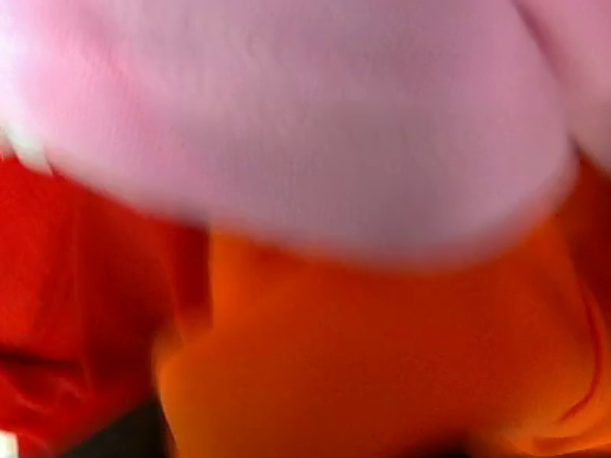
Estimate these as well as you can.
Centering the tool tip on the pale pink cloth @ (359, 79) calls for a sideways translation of 1.0 cm to the right.
